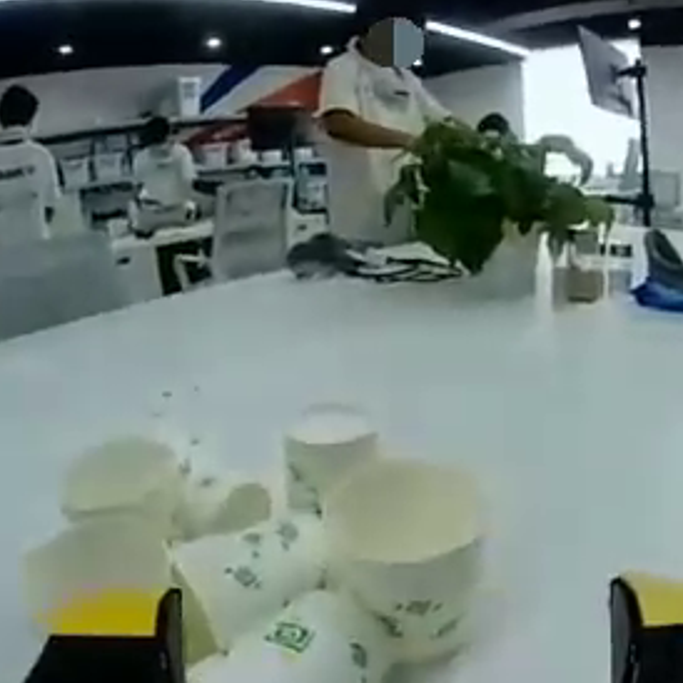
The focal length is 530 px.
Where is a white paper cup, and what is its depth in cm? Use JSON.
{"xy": [327, 442], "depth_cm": 28.0}
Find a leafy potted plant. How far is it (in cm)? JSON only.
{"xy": [477, 193], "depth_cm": 80.1}
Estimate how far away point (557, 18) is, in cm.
456.4
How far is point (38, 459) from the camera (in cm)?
43.1
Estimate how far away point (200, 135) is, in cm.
486.4
